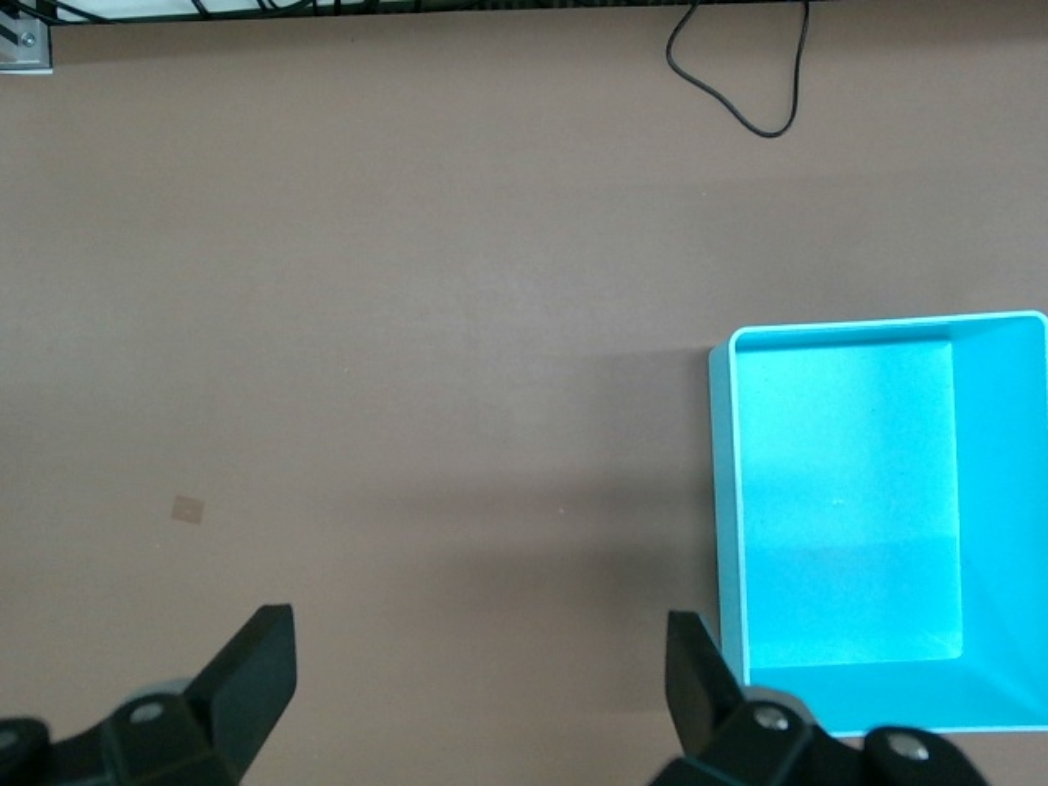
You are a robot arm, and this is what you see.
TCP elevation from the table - 42 centimetres
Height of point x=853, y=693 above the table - 4 centimetres
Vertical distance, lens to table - 59 centimetres
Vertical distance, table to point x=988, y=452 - 4 centimetres
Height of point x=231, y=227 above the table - 0 centimetres
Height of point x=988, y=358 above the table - 4 centimetres
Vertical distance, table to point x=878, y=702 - 6 centimetres
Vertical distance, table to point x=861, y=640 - 0 centimetres
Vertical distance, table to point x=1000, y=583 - 4 centimetres
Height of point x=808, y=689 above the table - 3 centimetres
